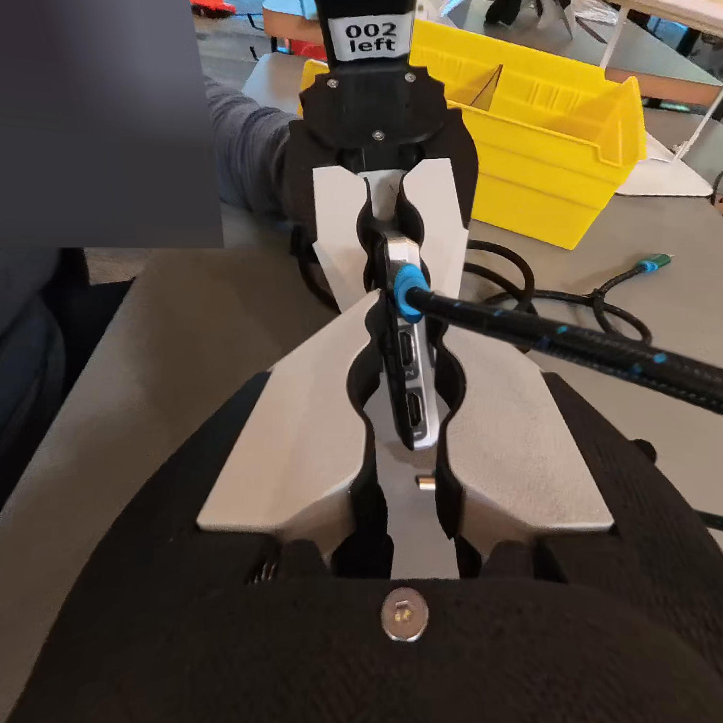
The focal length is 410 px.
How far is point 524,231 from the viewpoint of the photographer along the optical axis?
14.40 inches

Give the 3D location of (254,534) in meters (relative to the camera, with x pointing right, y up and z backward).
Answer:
(-0.016, -0.026, -0.068)

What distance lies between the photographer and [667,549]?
58 mm

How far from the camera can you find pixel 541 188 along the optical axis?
32.3 cm

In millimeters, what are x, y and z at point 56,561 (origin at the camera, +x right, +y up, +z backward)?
(-132, -86, -207)

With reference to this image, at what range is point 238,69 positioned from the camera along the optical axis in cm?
232.2

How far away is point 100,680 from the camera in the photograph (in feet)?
0.182

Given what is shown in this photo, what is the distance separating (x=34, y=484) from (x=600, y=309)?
36.1cm

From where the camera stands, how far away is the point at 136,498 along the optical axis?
0.248ft

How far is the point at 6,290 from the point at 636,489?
1.077 feet

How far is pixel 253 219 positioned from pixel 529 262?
246 mm

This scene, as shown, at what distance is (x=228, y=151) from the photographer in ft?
1.065

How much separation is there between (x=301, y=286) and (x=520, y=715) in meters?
0.292

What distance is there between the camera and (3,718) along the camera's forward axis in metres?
0.178

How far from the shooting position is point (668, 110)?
607 mm

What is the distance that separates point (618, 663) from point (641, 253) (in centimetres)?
43.3

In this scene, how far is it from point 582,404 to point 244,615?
70 mm

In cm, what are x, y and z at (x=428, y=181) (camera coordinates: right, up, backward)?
(3.3, 8.7, -18.5)
